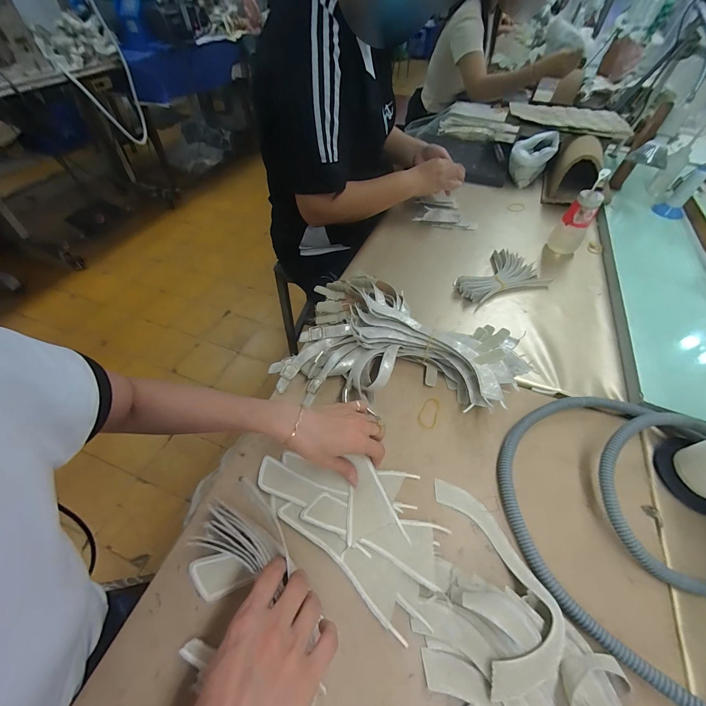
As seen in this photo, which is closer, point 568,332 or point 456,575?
point 456,575

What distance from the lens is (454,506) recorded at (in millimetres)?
395

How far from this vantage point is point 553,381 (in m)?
0.519

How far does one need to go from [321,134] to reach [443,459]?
1.907 feet

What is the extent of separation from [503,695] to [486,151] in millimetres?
1208

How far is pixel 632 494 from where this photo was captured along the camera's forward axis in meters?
0.403

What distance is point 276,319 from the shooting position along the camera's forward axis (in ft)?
4.751

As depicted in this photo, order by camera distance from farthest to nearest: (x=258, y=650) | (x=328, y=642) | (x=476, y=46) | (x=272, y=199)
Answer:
(x=476, y=46), (x=272, y=199), (x=328, y=642), (x=258, y=650)

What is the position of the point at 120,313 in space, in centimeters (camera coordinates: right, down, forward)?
(-117.4, -20.1, 160.0)

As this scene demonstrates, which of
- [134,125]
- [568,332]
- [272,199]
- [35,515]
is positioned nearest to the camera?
[35,515]

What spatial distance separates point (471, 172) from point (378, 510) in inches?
37.67

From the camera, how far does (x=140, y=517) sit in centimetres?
98.9

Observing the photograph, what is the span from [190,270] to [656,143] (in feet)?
5.995

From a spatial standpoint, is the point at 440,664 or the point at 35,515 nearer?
the point at 35,515

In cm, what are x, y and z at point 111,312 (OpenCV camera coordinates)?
(-123.7, -20.9, 161.6)

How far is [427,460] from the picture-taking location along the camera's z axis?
431 millimetres

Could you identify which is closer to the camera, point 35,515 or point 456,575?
point 35,515

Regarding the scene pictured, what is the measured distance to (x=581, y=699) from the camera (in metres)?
0.278

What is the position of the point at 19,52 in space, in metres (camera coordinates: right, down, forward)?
(-1.345, -1.215, 1.278)

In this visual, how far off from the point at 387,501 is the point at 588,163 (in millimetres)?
905

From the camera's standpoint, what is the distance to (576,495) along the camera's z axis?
0.412 meters

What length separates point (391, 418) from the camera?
46.5 cm

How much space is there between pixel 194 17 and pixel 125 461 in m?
2.335
